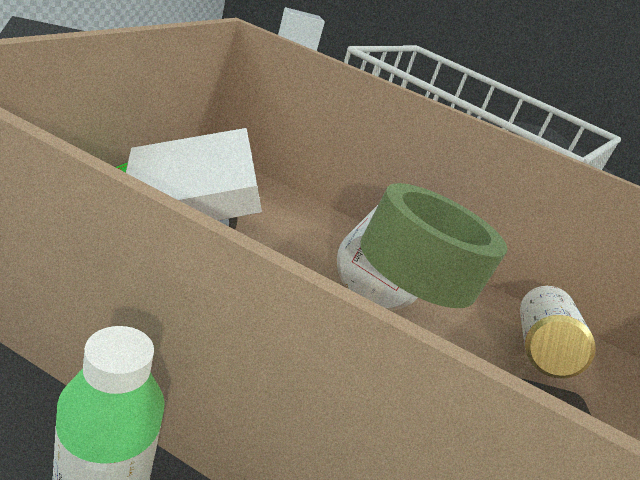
[INFO] d(the bottle at pixel [110, 411], the box at pixel [202, 172]): 23.5 cm
[INFO] d(the can at pixel [555, 333], point [339, 50]): 321.2 cm
[INFO] d(point [285, 187], point [435, 447]): 47.9 cm
[INFO] d(point [417, 67], point [166, 310]): 309.1 cm
[INFO] d(point [555, 13], point [186, 125]): 258.2 cm
[INFO] measured depth of the box at pixel [202, 172]: 44.8 cm
